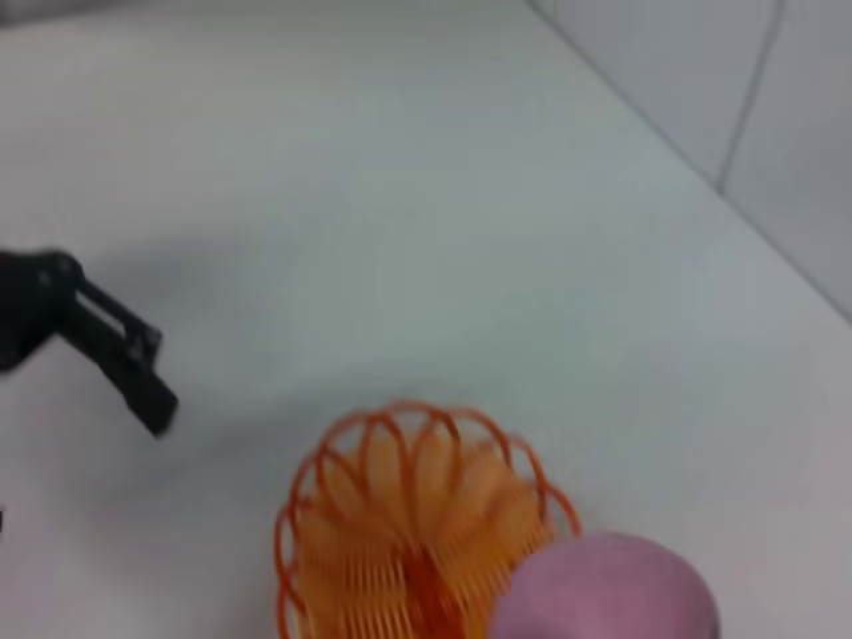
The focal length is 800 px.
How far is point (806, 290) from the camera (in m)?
0.467
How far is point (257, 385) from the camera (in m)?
0.425
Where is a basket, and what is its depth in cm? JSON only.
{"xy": [416, 519], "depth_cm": 36.3}
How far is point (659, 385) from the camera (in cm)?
42.7
